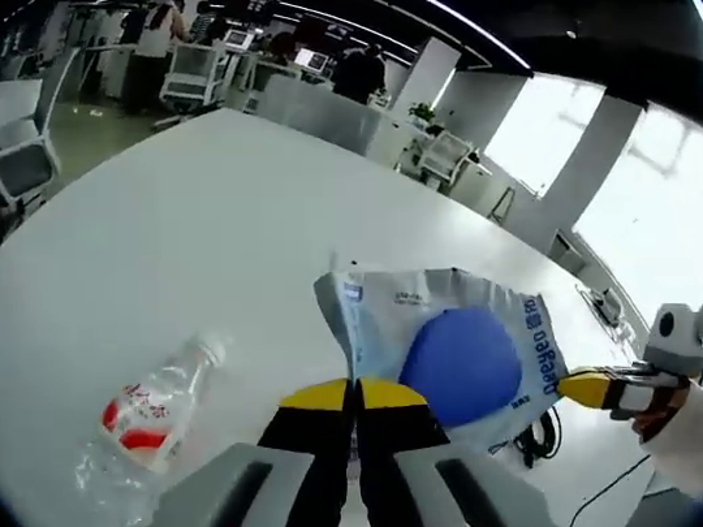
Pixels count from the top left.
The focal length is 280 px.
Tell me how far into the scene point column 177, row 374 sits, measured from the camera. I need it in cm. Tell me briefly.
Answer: 14.3 cm, roughly.
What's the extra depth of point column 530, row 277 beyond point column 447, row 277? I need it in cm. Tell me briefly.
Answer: Roughly 56.5 cm.
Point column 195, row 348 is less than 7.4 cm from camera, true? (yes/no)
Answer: No
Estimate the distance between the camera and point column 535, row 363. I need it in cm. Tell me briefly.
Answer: Approximately 17.2 cm.
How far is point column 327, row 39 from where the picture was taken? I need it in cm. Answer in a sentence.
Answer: It's 233.2 cm away.
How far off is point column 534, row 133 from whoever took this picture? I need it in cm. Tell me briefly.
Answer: 280.0 cm or so.
